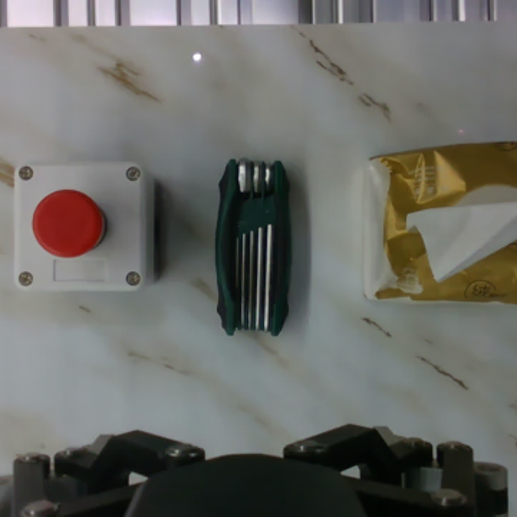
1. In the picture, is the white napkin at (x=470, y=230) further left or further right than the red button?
Right.
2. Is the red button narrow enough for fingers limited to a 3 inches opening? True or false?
True.
